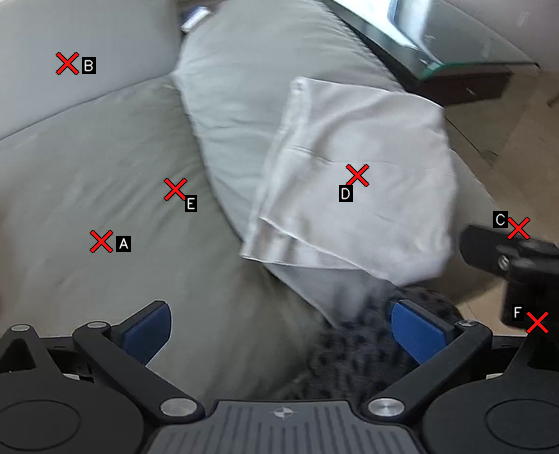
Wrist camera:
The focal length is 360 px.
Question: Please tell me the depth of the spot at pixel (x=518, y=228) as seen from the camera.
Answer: 85.8 centimeters

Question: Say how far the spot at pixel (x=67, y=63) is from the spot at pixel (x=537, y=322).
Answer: 76.0 centimeters

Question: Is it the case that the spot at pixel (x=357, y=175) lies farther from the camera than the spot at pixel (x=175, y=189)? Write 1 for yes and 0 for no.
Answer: 0

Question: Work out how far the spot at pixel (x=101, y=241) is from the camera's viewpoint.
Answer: 39.5 centimeters

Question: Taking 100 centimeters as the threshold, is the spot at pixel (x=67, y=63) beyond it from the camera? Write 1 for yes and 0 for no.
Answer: 0

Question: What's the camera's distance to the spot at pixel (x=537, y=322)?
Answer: 7.8 centimeters

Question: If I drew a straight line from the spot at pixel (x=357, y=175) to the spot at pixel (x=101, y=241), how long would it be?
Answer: 31.5 centimeters

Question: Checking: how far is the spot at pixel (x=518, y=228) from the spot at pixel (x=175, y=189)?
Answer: 93.5 centimeters

